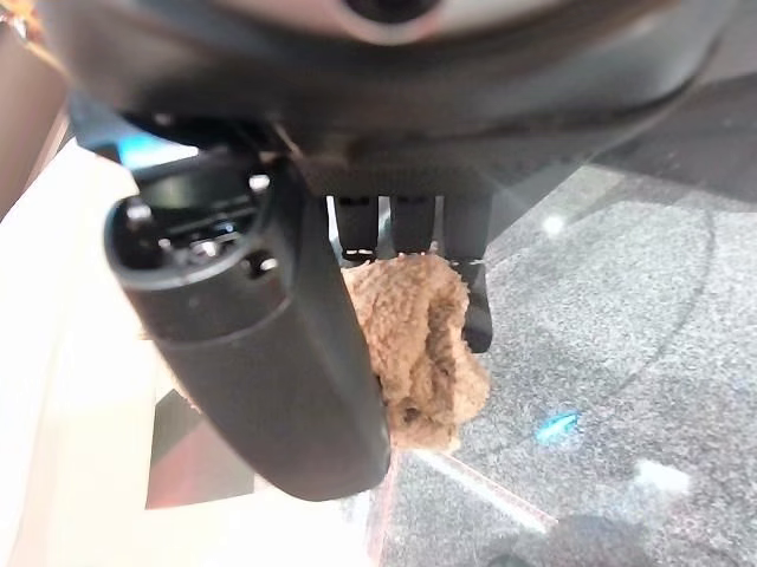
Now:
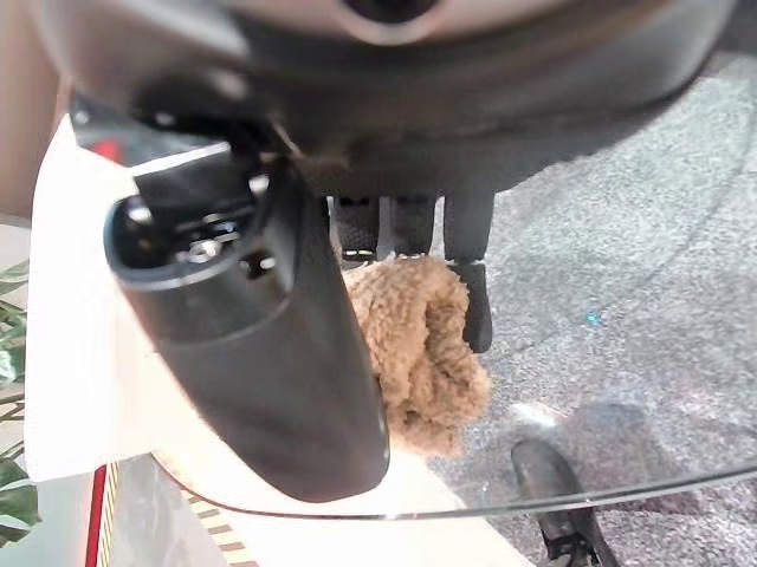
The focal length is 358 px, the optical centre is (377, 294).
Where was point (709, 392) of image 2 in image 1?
[688, 514]
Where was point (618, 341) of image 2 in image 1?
[594, 451]
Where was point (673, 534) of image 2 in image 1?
out of view
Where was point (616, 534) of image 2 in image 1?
out of view
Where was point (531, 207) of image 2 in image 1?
[507, 303]
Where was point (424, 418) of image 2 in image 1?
moved
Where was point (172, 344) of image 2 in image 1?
on the gripper
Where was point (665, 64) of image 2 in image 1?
on the gripper
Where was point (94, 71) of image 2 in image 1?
on the gripper
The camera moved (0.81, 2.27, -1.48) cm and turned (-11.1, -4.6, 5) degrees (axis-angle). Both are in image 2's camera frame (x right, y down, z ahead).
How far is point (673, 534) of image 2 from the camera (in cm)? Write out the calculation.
Match in image 1: out of view, so can't triangulate
Estimated depth ≈ 43.2 cm
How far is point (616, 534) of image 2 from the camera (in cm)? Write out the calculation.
Match in image 1: out of view, so can't triangulate
Estimated depth ≈ 46.7 cm
